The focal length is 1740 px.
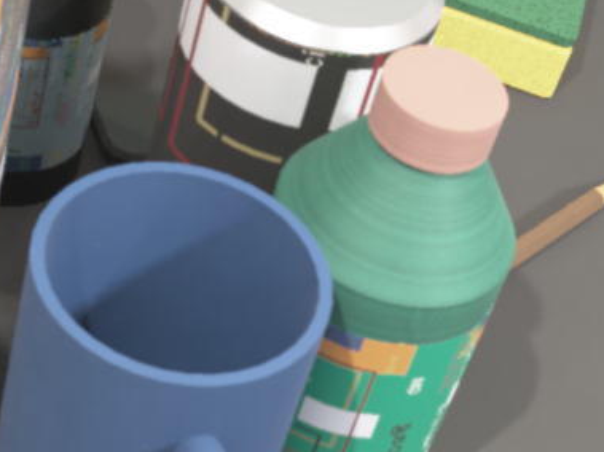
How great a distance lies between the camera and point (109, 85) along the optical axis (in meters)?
0.569

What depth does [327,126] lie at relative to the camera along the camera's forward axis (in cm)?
44.5

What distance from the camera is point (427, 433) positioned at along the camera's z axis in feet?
1.484

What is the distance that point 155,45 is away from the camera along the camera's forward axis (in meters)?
0.590

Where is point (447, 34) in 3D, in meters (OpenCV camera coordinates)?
(0.052, -0.069, 0.624)

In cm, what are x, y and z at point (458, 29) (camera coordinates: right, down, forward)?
(5.6, -7.1, 62.2)

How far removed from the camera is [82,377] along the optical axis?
356mm

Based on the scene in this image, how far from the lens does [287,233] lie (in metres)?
0.392

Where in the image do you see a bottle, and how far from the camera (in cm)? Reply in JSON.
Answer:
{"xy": [394, 287], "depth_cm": 40.2}

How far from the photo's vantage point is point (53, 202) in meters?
0.378

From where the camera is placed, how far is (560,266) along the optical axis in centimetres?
57.0
